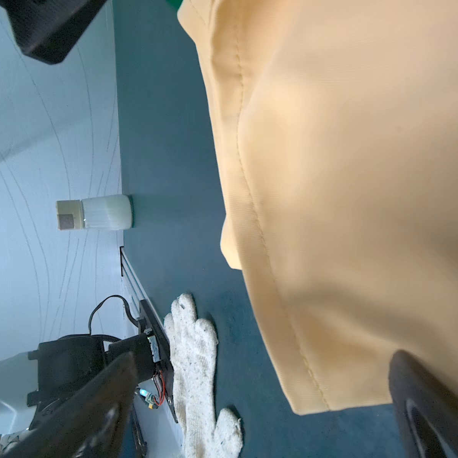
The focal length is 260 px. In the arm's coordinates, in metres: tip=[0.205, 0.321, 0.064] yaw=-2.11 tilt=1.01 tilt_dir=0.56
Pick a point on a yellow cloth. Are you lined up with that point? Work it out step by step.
Yellow cloth: pixel (415, 128)
Where the gripper would land if lowered straight down: (322, 338)
Error right in the picture ≈ 0.038 m
Error up in the picture ≈ 0.077 m
Picture right, in the arm's axes = (cos(yaw), sin(yaw)) = (cos(-2.11), sin(-2.11)) = (-0.513, -0.858)
Picture up, in the arm's axes = (-sin(yaw), cos(yaw)) = (0.858, -0.513)
Move = error right * picture right + error up * picture up = 0.038 * (-0.513, -0.858) + 0.077 * (0.858, -0.513) = (0.047, -0.072) m
New position = tip + move = (0.205, 0.321) + (0.047, -0.072) = (0.252, 0.249) m
Length of the move = sqrt(0.047^2 + (-0.072)^2) = 0.086 m
Lined up (within 0.02 m)? 0.086 >= 0.02, so no
